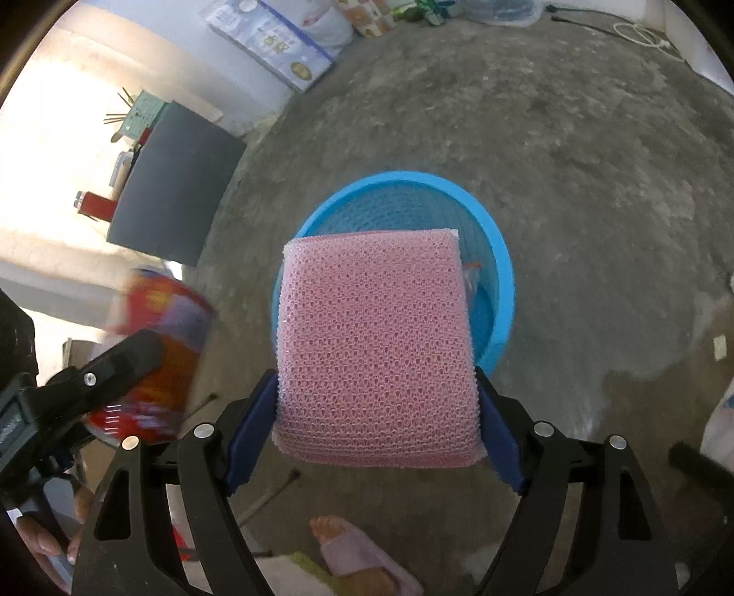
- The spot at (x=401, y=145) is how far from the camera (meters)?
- Around 0.516 meters
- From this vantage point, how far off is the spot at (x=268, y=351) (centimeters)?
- Around 59.6 centimeters
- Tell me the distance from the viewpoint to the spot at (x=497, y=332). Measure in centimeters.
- Around 17.7 centimeters
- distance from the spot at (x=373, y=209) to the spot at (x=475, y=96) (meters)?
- Around 0.408 meters
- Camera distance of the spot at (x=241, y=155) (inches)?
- Around 34.9 inches
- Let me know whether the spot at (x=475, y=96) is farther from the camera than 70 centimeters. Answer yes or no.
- No
